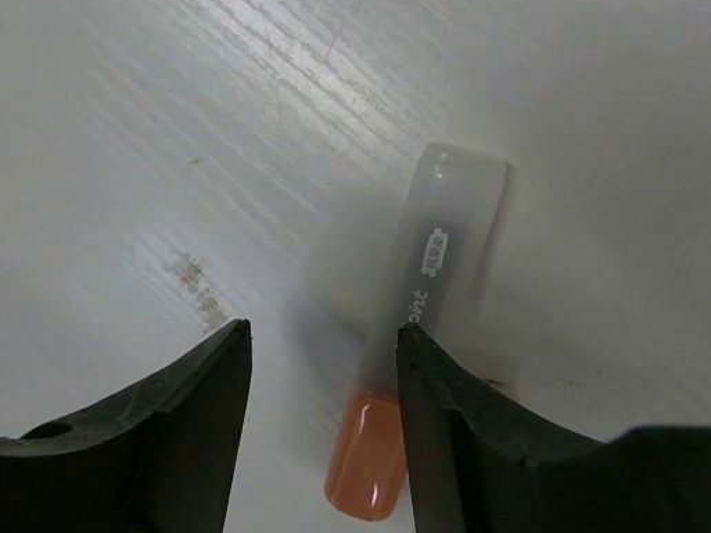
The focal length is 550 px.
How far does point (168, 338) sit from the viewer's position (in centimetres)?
18.2

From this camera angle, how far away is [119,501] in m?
0.07

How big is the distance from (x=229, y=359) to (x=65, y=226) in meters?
0.10

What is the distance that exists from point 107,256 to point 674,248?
17.1 cm

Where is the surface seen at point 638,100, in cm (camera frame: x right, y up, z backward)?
(7.2, 4.2, -13.8)

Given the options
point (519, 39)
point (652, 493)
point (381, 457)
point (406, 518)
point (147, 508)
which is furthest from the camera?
point (406, 518)

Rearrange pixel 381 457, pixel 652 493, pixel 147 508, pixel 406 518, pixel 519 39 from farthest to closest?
pixel 406 518
pixel 381 457
pixel 519 39
pixel 147 508
pixel 652 493

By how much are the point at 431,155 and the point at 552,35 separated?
1.67 inches

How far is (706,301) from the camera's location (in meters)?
0.15

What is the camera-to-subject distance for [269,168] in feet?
0.53

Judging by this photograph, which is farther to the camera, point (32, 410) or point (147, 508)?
point (32, 410)

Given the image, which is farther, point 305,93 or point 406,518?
point 406,518

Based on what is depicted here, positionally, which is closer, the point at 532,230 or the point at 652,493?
the point at 652,493

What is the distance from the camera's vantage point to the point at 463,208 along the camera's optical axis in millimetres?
148

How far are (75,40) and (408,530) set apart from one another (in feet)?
0.62

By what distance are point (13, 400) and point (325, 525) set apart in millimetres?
126

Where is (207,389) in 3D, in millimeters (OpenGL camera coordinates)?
(-28, -24, -103)

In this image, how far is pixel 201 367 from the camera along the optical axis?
0.11 meters

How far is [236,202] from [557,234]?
0.09 meters

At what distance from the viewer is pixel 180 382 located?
0.10 metres

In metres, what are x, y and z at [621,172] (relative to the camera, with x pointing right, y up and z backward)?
(0.070, 0.025, -0.143)

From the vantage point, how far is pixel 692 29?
0.13 metres

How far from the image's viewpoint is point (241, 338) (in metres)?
0.14
